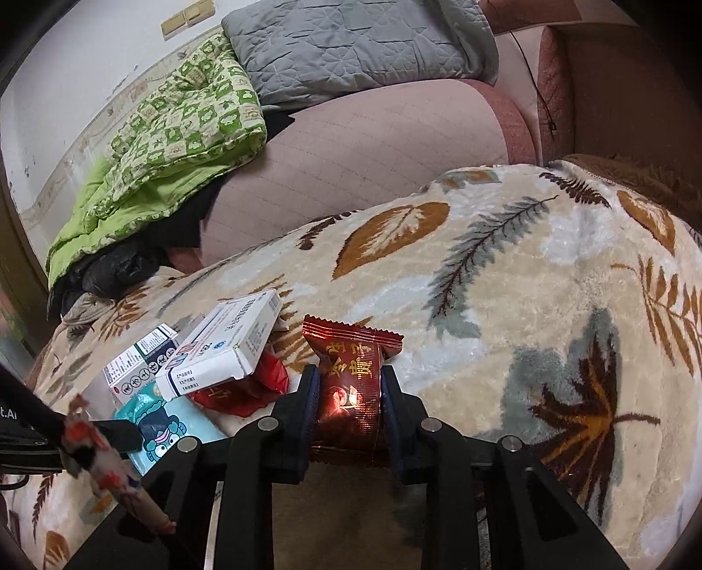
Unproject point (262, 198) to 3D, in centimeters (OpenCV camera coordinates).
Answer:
(-13.7, -17.1, 40.2)

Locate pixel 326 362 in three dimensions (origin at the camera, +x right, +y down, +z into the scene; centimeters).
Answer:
(-0.9, 2.6, 11.8)

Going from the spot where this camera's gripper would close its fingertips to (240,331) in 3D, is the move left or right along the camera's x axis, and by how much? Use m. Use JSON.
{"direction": "left", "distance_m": 0.052}

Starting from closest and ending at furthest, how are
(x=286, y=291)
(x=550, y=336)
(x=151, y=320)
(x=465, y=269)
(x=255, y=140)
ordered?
(x=550, y=336)
(x=465, y=269)
(x=286, y=291)
(x=151, y=320)
(x=255, y=140)

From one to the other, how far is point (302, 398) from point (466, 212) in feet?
0.880

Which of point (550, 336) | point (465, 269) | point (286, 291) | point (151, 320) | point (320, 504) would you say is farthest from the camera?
point (151, 320)

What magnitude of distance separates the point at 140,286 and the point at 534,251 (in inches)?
23.71

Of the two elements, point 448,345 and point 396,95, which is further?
point 396,95

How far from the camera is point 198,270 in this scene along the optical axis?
453 mm

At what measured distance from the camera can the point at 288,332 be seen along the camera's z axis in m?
0.202

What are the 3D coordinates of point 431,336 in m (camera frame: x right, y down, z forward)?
(0.052, 0.020, 0.157)

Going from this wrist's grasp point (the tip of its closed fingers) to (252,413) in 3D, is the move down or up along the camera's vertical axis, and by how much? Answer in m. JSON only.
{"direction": "down", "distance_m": 0.032}

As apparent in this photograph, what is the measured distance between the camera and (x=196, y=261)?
1.464 feet

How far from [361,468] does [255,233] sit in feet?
1.322

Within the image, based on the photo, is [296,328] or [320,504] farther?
[296,328]

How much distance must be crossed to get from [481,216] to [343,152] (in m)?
0.248

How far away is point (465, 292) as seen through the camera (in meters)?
0.177

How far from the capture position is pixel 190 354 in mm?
110

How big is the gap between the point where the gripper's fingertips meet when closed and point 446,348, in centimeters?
6.0

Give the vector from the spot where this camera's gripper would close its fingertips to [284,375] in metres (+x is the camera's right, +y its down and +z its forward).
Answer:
(-0.035, 0.003, 0.012)

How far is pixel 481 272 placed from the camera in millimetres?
185

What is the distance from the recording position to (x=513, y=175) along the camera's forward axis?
332mm

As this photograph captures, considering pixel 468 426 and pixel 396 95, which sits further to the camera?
pixel 396 95

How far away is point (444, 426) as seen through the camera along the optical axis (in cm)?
7.5

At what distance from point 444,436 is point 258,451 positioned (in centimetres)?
5.4

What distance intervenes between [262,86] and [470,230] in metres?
0.451

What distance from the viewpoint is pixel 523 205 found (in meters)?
0.243
